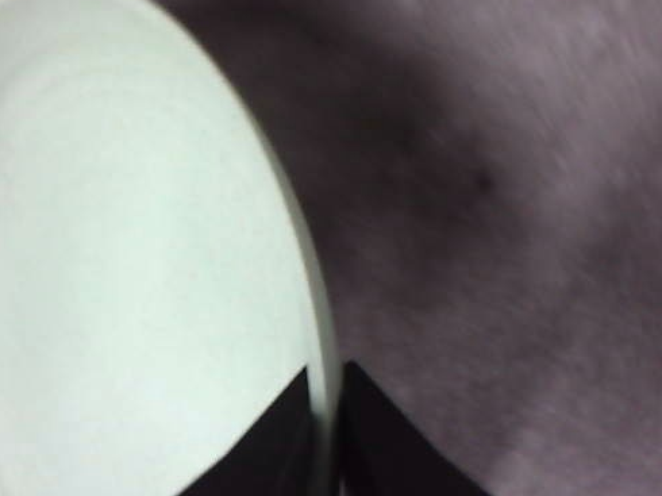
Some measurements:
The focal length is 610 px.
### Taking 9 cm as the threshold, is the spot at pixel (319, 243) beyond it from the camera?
yes

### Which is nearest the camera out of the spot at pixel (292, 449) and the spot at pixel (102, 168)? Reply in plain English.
Looking at the spot at pixel (292, 449) and the spot at pixel (102, 168), what sits nearer the lens is the spot at pixel (292, 449).

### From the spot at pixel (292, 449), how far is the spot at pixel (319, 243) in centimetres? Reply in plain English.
In the real scene, the spot at pixel (292, 449) and the spot at pixel (319, 243) are separated by 9.5 cm, point to point.

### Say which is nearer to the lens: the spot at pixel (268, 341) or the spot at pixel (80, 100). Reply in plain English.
Looking at the spot at pixel (268, 341) and the spot at pixel (80, 100), the camera sits closer to the spot at pixel (268, 341).

